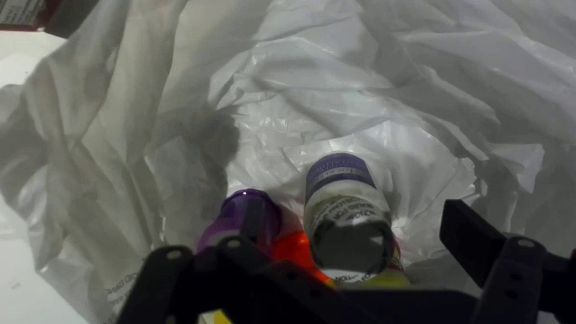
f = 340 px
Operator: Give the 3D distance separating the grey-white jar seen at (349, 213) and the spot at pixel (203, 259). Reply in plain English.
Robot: I get 71 mm.
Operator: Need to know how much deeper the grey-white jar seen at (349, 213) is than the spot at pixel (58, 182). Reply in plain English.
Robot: It's 30 mm deeper.
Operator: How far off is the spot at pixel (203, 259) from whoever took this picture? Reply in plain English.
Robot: Looks like 115 mm.
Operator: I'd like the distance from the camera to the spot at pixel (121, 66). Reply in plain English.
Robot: Close to 144 mm.
